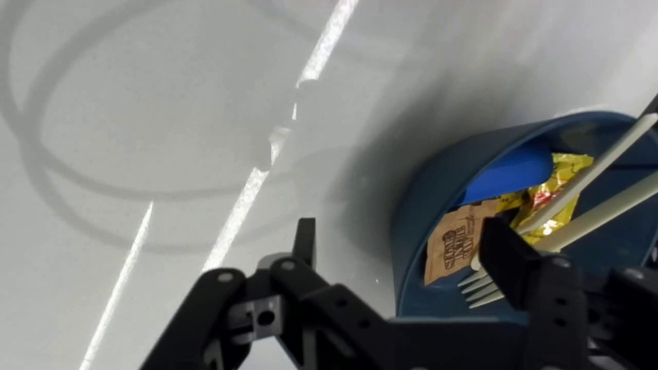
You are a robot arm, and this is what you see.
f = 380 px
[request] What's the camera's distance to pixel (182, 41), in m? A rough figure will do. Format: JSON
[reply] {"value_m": 0.16}
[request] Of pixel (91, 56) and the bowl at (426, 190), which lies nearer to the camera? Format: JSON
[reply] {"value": "pixel (91, 56)"}
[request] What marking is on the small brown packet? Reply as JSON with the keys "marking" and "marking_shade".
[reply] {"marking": "printed lettering", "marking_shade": "dark"}
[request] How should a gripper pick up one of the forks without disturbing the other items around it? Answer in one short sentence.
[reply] Grip it by the exposed handle and lift it out slowly.
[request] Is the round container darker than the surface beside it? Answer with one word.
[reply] Yes
